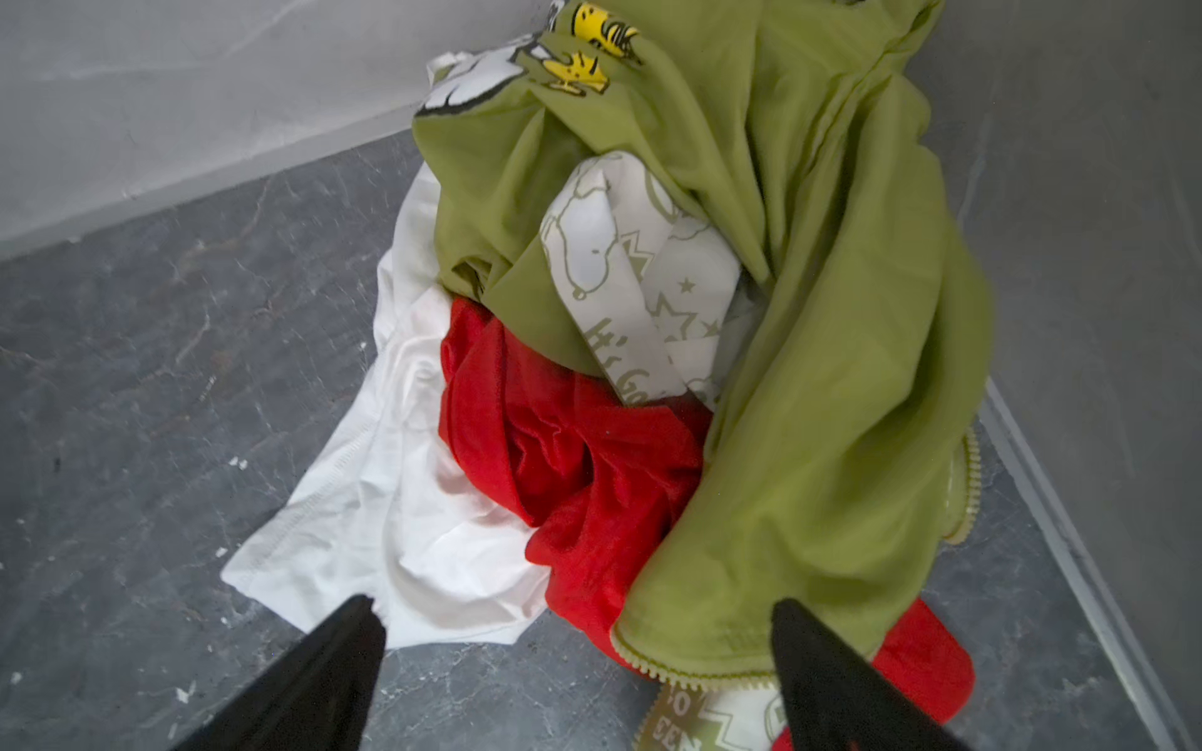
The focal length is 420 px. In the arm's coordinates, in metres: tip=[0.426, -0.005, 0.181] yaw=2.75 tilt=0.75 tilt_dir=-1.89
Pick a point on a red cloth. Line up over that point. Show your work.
Red cloth: at (572, 448)
Going straight down, the gripper lands at: (585, 564)
Gap right in the image ~ -0.006 m
Gap up in the image ~ 0.047 m
Image right, in the arm's axes = (cos(yaw), sin(yaw)) = (cos(2.75), sin(2.75)) = (-0.924, 0.382)
Image up, in the arm's axes = (-sin(yaw), cos(yaw)) = (-0.382, -0.924)
Move = gap right * image right + gap up * image up = -0.006 * (-0.924, 0.382) + 0.047 * (-0.382, -0.924) = (-0.012, -0.046) m
Goal = tip + move = (0.426, -0.005) + (-0.012, -0.046) = (0.414, -0.051) m
Distance to move = sqrt((-0.012)**2 + (-0.046)**2) = 0.048 m
Lined up before the move (within 0.02 m)? 0.048 >= 0.02, so no
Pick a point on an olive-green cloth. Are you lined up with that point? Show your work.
Olive-green cloth: at (832, 390)
Going straight down, the gripper lands at: (585, 564)
Gap right in the image ~ 0.094 m
Gap up in the image ~ 0.060 m
Image right, in the arm's axes = (cos(yaw), sin(yaw)) = (cos(2.75), sin(2.75)) = (-0.924, 0.382)
Image up, in the arm's axes = (-sin(yaw), cos(yaw)) = (-0.382, -0.924)
Move = gap right * image right + gap up * image up = 0.094 * (-0.924, 0.382) + 0.060 * (-0.382, -0.924) = (-0.110, -0.020) m
Goal = tip + move = (0.426, -0.005) + (-0.110, -0.020) = (0.316, -0.025) m
Distance to move = sqrt((-0.110)**2 + (-0.020)**2) = 0.112 m
Lined up (within 0.02 m)? 0.112 >= 0.02, so no
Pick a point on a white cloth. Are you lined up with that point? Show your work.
White cloth: at (390, 507)
Going straight down, the gripper lands at: (585, 564)
Gap right in the image ~ -0.115 m
Gap up in the image ~ 0.022 m
Image right, in the arm's axes = (cos(yaw), sin(yaw)) = (cos(2.75), sin(2.75)) = (-0.924, 0.382)
Image up, in the arm's axes = (-sin(yaw), cos(yaw)) = (-0.382, -0.924)
Move = gap right * image right + gap up * image up = -0.115 * (-0.924, 0.382) + 0.022 * (-0.382, -0.924) = (0.098, -0.064) m
Goal = tip + move = (0.426, -0.005) + (0.098, -0.064) = (0.524, -0.069) m
Distance to move = sqrt(0.098**2 + (-0.064)**2) = 0.117 m
Lined up (within 0.02 m)? 0.117 >= 0.02, so no
